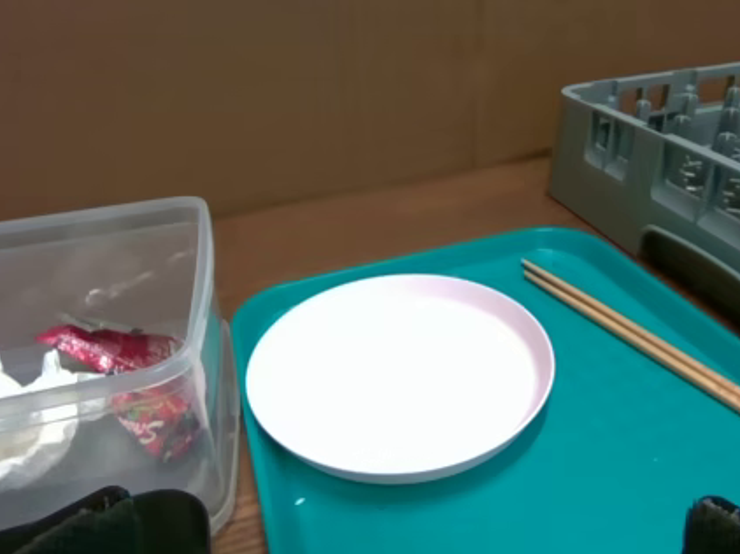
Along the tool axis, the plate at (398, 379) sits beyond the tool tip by 0.235 m.
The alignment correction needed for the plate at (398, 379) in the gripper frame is 0.009 m left and 0.121 m down.
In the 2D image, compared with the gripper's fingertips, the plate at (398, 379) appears higher.
